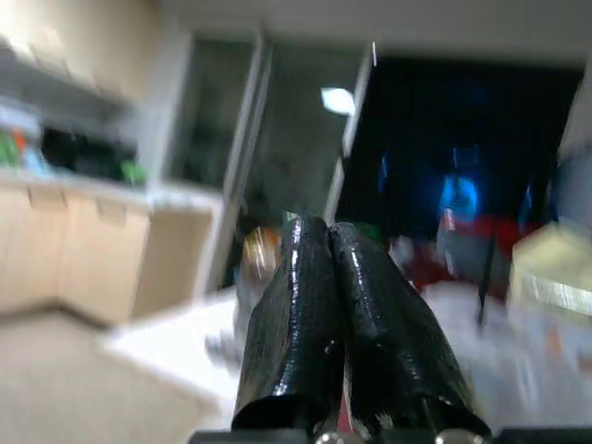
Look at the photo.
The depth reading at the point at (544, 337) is 12.1 inches.
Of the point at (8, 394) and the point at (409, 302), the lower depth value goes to the point at (409, 302).
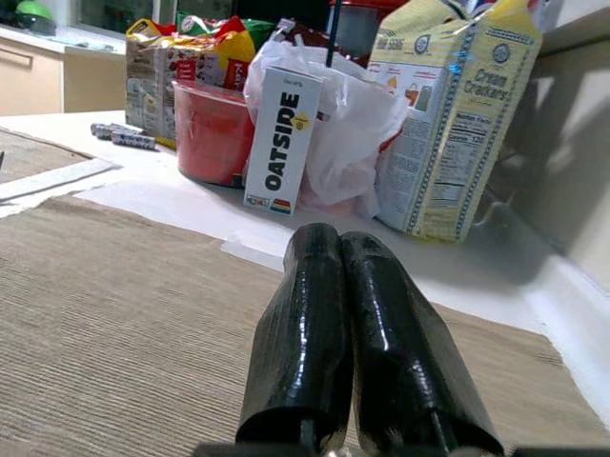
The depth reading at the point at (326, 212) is 13.7 inches.
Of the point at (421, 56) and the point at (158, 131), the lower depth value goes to the point at (421, 56).
